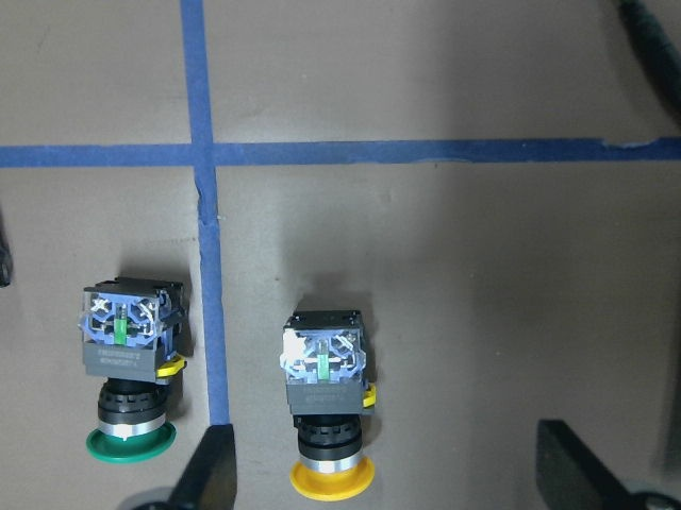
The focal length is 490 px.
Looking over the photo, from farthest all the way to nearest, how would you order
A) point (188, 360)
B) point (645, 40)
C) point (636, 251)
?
1. point (188, 360)
2. point (636, 251)
3. point (645, 40)

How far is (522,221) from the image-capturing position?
0.222 meters

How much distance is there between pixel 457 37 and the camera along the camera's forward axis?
0.684 feet

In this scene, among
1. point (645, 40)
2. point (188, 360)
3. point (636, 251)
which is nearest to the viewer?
point (645, 40)

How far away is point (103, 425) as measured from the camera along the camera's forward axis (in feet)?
0.710

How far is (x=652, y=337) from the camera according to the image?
228 millimetres

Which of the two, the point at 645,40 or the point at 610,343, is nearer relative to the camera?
the point at 645,40

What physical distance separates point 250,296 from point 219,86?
0.096 m

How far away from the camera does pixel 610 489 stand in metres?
0.109

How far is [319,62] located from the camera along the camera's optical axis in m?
0.213

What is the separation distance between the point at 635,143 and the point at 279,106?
15.6 centimetres

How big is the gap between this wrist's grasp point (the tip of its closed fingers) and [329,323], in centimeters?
6.2

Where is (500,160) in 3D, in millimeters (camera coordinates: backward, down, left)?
(-217, -42, -69)

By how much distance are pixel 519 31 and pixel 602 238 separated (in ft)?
0.320

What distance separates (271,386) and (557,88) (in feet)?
0.617

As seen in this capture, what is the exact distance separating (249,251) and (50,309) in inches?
4.10

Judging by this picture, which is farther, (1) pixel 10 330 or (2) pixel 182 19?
(1) pixel 10 330

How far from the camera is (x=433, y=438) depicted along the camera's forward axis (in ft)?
0.799

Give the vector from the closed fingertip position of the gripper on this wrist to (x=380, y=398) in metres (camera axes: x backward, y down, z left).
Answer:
(-0.081, 0.012, -0.006)

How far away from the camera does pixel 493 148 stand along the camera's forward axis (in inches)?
8.51

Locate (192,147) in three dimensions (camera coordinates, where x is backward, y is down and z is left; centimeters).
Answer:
(-22.3, -5.0, 6.8)

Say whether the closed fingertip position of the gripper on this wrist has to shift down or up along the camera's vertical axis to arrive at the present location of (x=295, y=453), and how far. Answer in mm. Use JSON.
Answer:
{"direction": "down", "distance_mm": 42}

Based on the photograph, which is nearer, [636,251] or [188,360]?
[636,251]

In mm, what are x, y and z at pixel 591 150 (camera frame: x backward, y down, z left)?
(-214, -46, -108)

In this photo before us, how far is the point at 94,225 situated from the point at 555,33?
8.76 inches

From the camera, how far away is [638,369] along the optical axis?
9.11 inches

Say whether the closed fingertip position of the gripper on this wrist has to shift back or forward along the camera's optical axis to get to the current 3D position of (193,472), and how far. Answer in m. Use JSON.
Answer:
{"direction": "back", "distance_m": 0.042}
